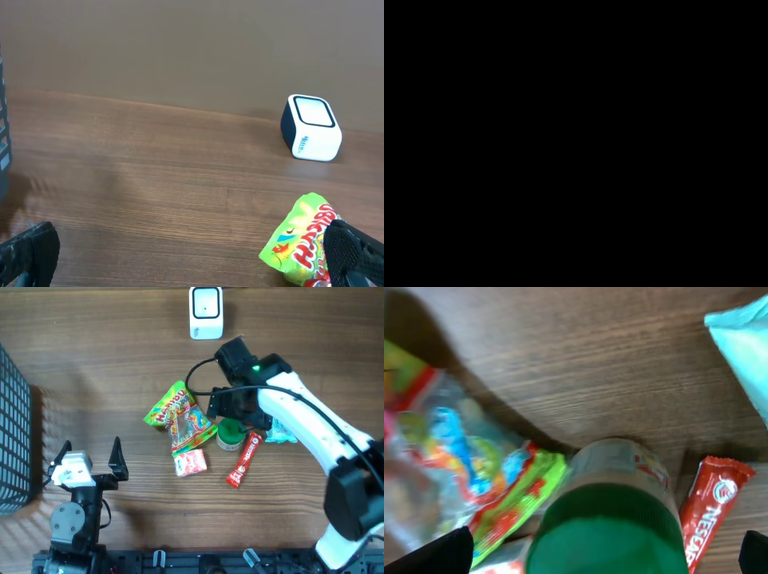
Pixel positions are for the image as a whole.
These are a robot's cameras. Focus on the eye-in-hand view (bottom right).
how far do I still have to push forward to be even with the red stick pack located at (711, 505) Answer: 67 millimeters.
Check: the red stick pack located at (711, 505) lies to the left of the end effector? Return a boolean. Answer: False
